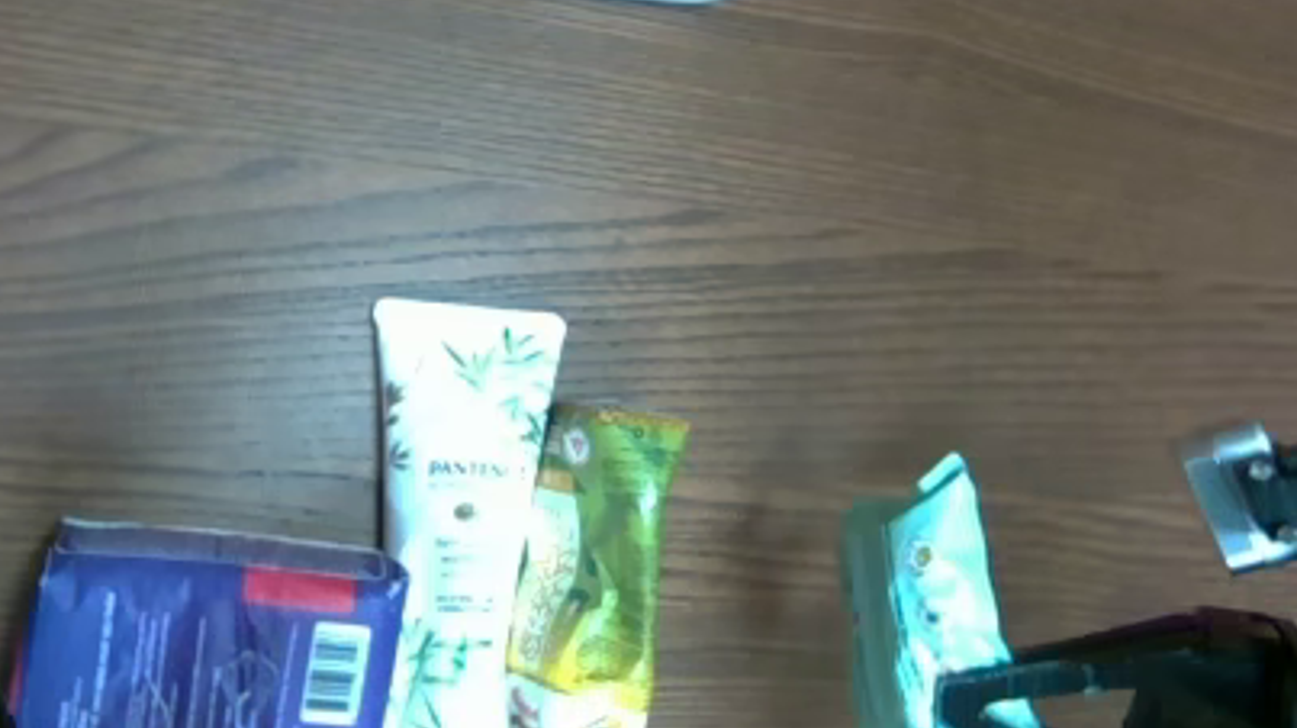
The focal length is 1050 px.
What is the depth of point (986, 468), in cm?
50.3
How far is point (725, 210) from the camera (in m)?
0.47
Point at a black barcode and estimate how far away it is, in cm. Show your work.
Location: (333, 690)
Opposite edges: (327, 723), (344, 622)
Apparent size = sqrt((344 - 327)^2 + (723 - 622)^2) = 102 px
Actual size ≈ 3.4 cm
Distance = focal length * actual size / apparent size = 1050 * 3.4 / 102 = 35.0 cm
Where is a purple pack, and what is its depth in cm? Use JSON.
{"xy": [204, 671], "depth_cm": 33.5}
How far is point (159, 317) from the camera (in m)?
0.39
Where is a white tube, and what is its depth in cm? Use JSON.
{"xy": [468, 355], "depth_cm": 41.2}
